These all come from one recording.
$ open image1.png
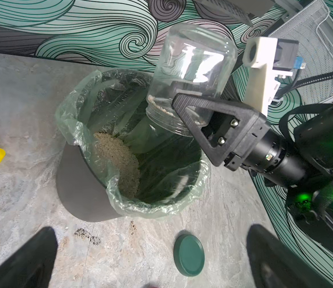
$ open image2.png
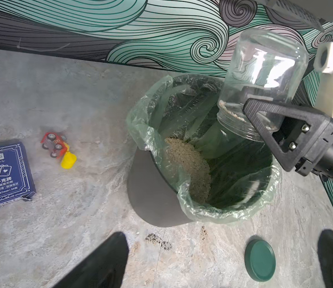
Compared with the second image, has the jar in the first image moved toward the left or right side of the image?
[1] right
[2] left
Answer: [2]
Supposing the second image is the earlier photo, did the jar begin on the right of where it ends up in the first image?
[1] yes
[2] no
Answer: [1]
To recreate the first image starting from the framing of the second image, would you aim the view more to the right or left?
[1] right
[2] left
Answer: [1]
